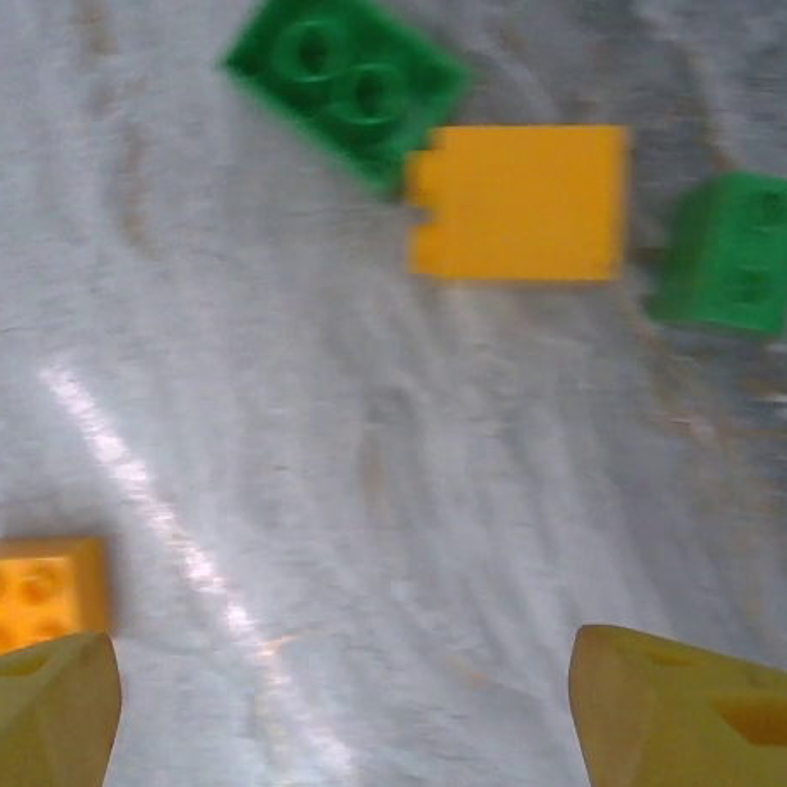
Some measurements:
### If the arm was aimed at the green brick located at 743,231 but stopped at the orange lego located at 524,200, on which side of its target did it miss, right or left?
Left

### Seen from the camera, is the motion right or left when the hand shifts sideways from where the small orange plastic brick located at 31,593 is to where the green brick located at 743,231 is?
Right

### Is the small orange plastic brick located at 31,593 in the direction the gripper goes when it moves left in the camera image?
Yes

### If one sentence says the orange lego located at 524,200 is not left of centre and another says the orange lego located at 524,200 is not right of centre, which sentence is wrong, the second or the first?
The second

